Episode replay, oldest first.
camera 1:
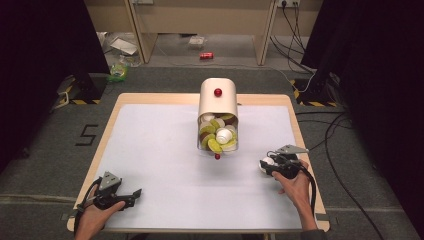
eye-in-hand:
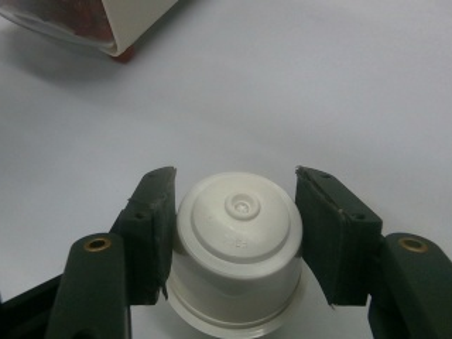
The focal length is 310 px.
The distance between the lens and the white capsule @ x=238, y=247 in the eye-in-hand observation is 0.08 meters.
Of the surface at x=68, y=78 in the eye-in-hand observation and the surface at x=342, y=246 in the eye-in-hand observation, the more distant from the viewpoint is the surface at x=68, y=78 in the eye-in-hand observation.
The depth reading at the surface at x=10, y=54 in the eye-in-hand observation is 0.21 meters.
